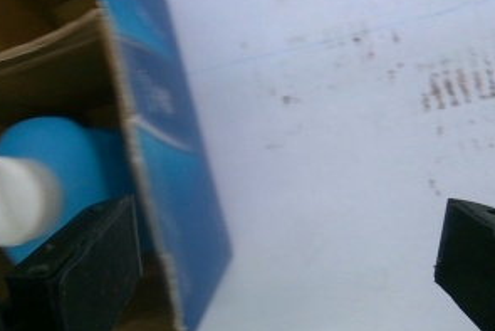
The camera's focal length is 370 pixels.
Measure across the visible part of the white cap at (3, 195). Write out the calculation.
Actual size ≈ 3.5 cm
Edge pixels: (1, 156), (7, 246)
Apparent size = √((7 - 1)² + (246 - 156)²) = 90 px
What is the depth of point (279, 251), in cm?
32.6
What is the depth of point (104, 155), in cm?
17.1
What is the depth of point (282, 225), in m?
0.323
